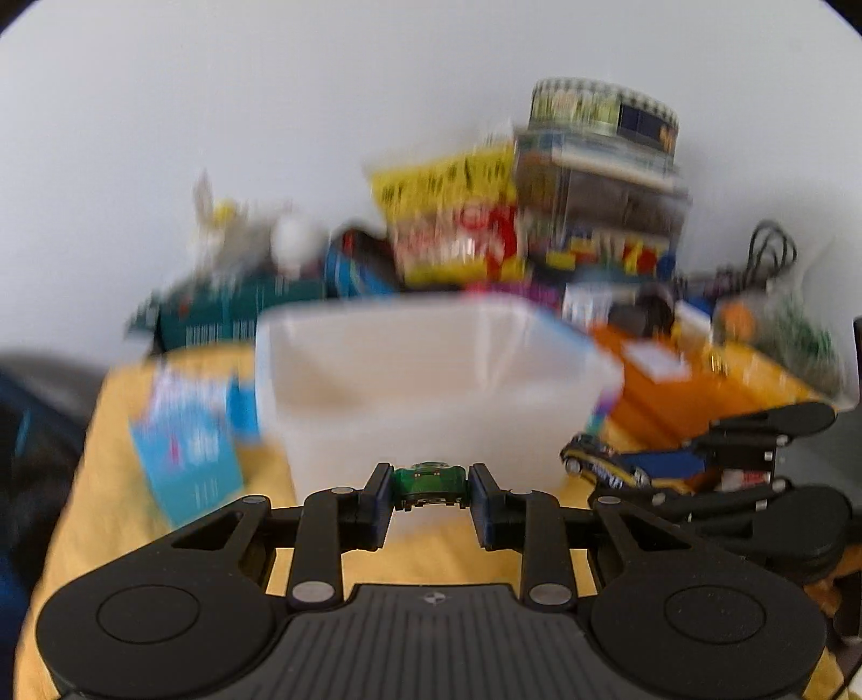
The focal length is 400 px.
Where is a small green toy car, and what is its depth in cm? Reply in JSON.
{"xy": [429, 481], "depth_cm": 13.6}
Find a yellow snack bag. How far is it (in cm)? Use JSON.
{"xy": [452, 226], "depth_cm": 60.8}
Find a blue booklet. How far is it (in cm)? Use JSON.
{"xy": [188, 457], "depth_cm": 28.9}
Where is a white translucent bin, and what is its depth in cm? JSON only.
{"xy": [431, 377], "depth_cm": 43.4}
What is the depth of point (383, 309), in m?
0.381
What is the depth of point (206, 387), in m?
0.422
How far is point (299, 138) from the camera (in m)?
0.582
